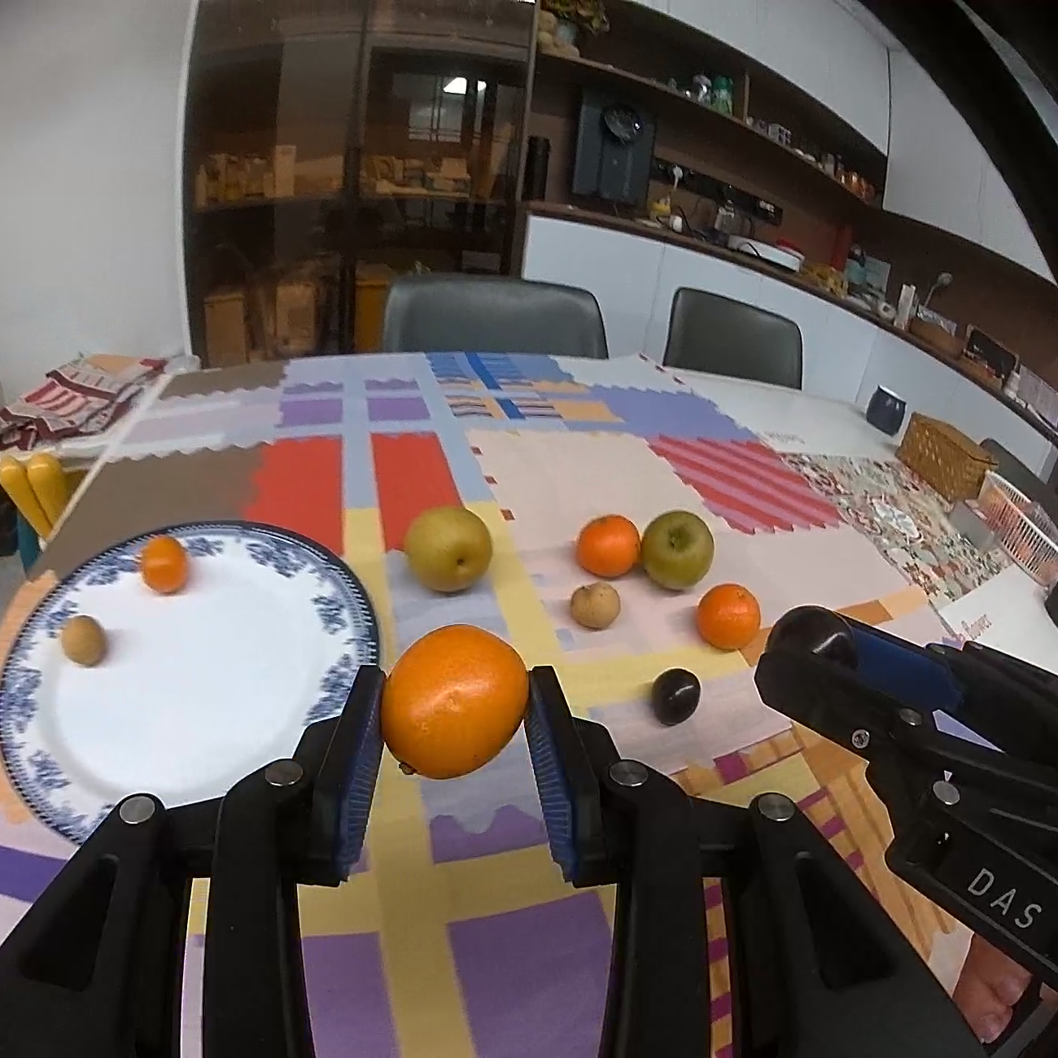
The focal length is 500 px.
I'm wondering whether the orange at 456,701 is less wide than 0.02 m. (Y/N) N
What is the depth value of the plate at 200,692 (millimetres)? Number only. 215
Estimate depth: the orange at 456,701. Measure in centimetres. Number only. 10.5
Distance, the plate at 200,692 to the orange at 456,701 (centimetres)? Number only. 17.0
